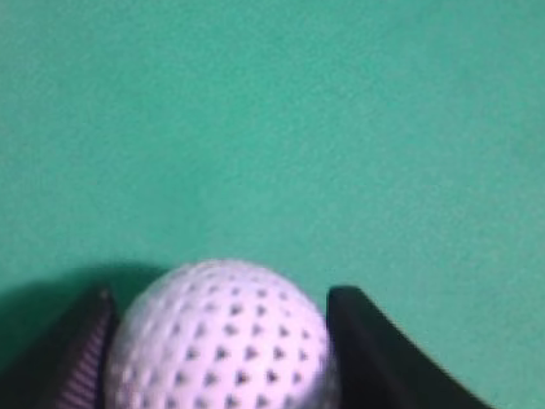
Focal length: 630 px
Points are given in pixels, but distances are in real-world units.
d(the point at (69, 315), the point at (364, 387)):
4.6 cm
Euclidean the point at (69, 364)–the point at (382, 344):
4.4 cm
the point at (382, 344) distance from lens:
9.6 cm
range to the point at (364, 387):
9.6 cm
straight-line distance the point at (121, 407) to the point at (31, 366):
1.6 cm
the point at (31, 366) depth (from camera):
8.5 cm
